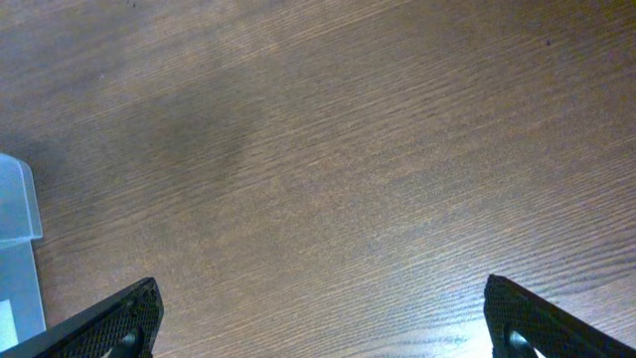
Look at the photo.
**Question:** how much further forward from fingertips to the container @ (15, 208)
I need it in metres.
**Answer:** approximately 0.153 metres

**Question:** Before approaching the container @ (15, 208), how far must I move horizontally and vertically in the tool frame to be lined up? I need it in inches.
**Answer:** left: 9.6 inches / down: 2.3 inches

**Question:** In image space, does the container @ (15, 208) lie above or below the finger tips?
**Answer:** above

